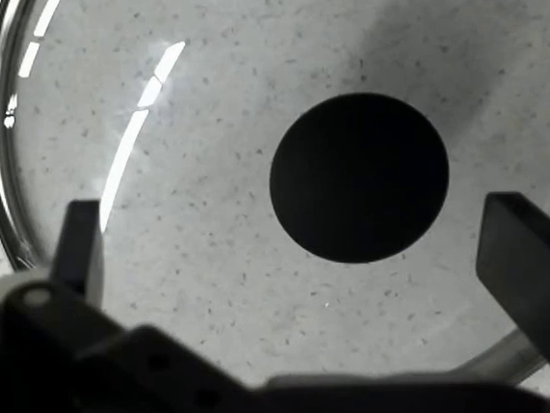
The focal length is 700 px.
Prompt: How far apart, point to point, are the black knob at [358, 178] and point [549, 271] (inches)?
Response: 3.9 inches.

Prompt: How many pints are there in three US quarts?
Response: There are six pints in three US quarts.

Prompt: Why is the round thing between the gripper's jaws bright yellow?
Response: It isn't yellow; it's black.

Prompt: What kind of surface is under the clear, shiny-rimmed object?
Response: A pale grey speckled surface.

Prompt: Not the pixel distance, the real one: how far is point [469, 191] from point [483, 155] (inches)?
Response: 0.6 inches.

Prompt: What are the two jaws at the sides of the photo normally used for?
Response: They are used to grip and hold objects so they can be picked up or moved.

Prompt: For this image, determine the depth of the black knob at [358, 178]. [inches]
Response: 9.3 inches.

